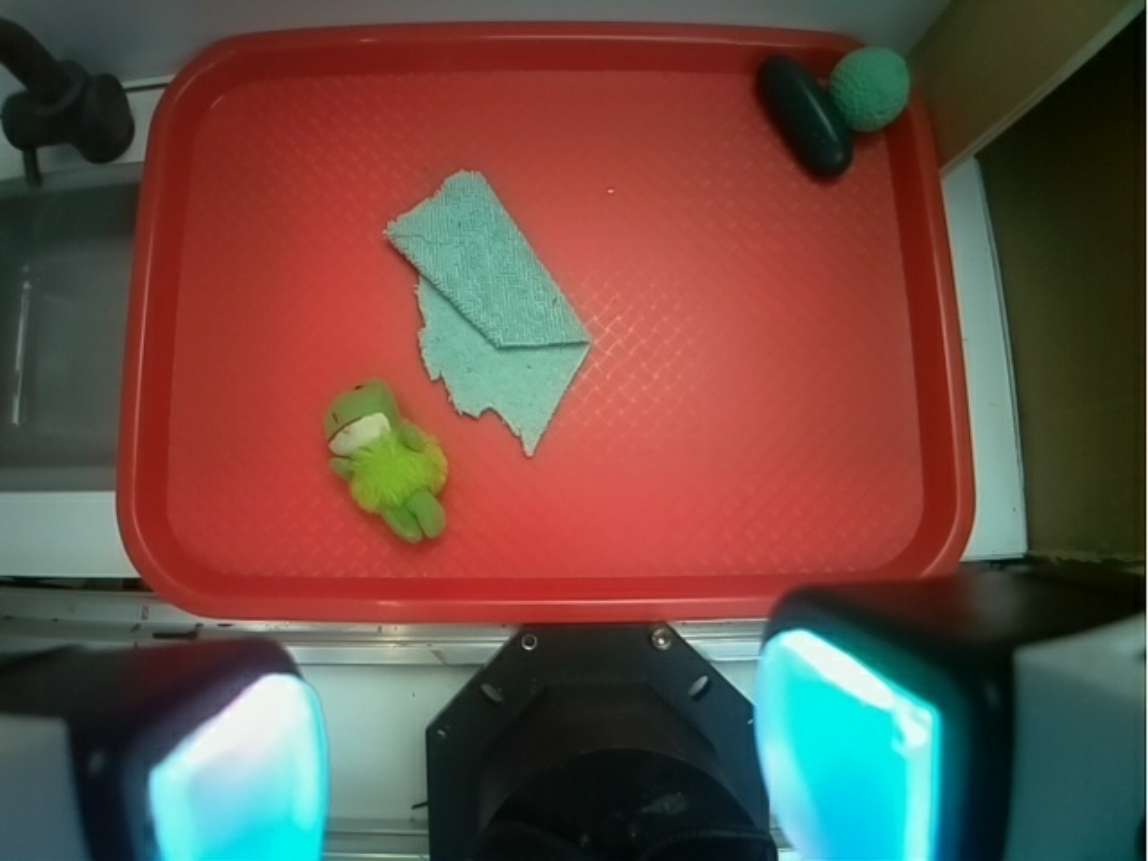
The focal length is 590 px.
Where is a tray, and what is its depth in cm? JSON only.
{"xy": [772, 359], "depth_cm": 28.6}
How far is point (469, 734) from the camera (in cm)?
25.4
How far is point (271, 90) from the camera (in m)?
0.296
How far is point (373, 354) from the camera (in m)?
0.286
